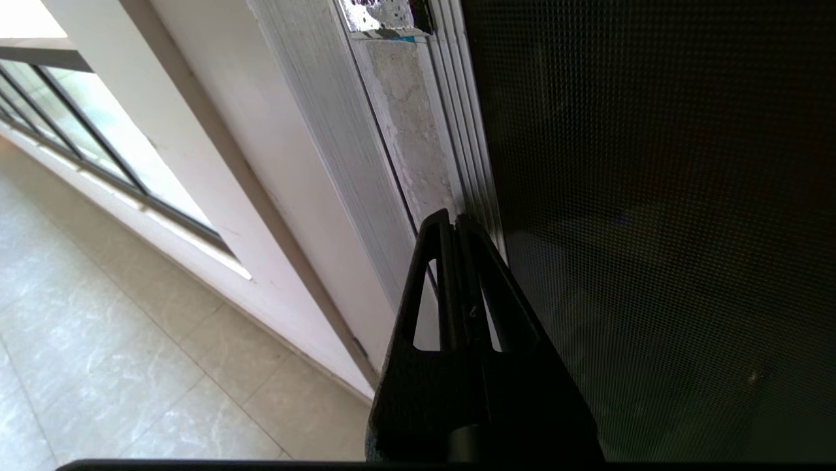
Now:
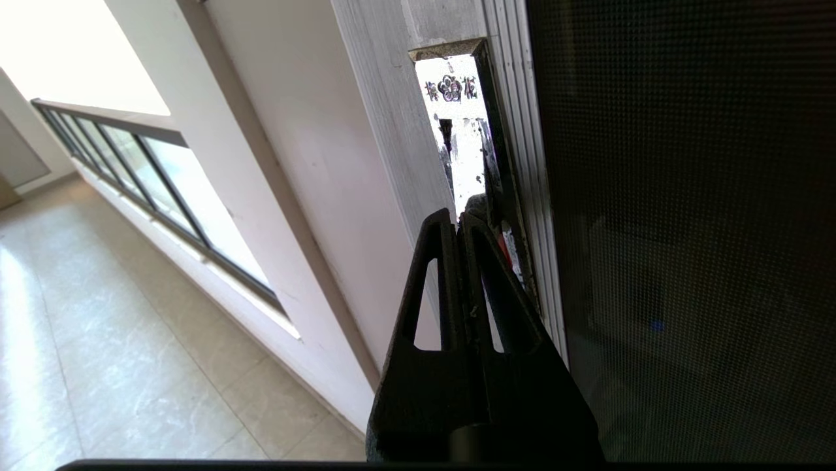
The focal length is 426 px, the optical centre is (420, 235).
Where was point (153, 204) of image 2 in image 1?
[78, 152]
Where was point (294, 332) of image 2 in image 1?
[245, 273]
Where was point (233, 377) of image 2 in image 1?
[190, 327]
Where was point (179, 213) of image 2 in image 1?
[109, 160]
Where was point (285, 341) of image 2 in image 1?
[238, 284]
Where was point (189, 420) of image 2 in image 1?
[147, 374]
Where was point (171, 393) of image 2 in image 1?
[125, 349]
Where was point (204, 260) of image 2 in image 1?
[142, 208]
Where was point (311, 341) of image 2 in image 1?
[263, 279]
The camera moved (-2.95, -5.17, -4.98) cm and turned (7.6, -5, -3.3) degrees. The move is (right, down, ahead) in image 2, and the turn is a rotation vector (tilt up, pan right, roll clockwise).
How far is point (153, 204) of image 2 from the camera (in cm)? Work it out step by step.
Match in image 1: (78, 152)
Lens distortion: small
Without the rotation = (78, 152) rotated by (-7.6, 5, 3.3) degrees = (144, 196)
Shift in x = 144 - 153 = -9 px, too small to triangulate
Depth: about 273.4 cm
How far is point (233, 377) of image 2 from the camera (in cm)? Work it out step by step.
Match in image 1: (190, 327)
Lens distortion: small
Without the rotation = (190, 327) rotated by (-7.6, 5, 3.3) degrees = (222, 370)
Shift in x = 222 - 233 = -11 px
Pixels from centre = 222 - 420 = -198 px
Depth = (focal length * move right - pixels from centre * move ahead) / shift = (426 * (-2.95) - (-198) * (-4.98)) / (-11) = (-1256.7 - 986.04) / (-11) = -2242.74 / (-11) = 203.9 cm
